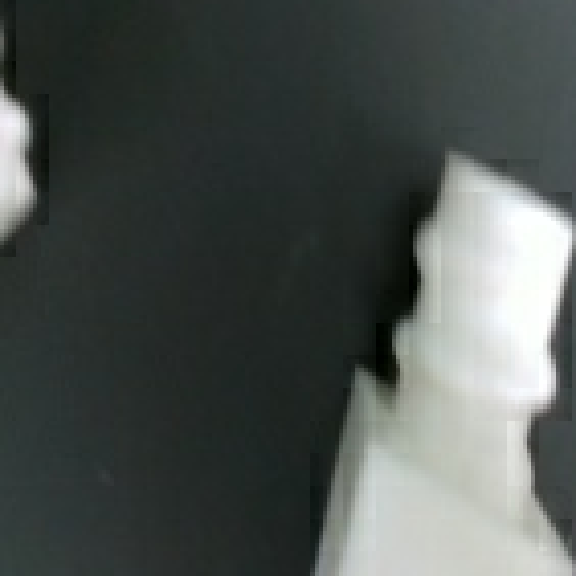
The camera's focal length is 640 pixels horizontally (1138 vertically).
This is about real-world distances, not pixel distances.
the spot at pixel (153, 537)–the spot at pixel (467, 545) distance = 62 millimeters
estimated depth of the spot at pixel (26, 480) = 125 millimeters
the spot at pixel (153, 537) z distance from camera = 124 millimeters
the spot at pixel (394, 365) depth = 120 millimeters
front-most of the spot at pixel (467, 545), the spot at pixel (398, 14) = The spot at pixel (467, 545)
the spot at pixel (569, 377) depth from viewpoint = 118 millimeters
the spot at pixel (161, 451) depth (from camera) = 123 millimeters
